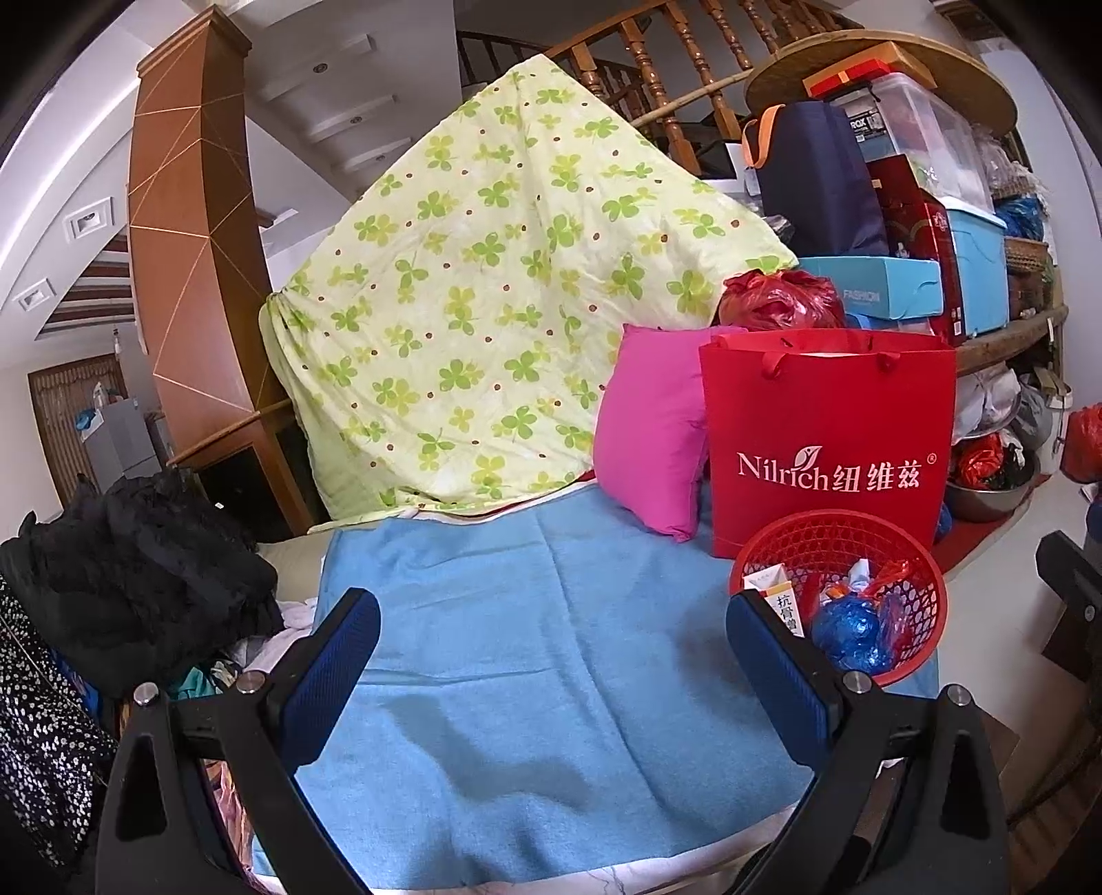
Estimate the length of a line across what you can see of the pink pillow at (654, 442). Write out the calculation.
Actual size: about 35.0 cm
Endpoints: (636, 516), (682, 330)
Apparent size = sqrt((682 - 636)^2 + (516 - 330)^2) = 192 px
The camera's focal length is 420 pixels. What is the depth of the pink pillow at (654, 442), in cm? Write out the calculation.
Depth = focal length * actual size / apparent size = 420 * 35.0 / 192 = 76.6 cm
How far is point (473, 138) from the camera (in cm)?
101.0
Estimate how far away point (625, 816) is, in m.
0.295
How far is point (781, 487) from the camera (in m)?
0.477
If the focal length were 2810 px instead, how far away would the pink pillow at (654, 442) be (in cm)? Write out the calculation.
Depth = focal length * actual size / apparent size = 2810 * 35.0 / 192 = 512.2 cm
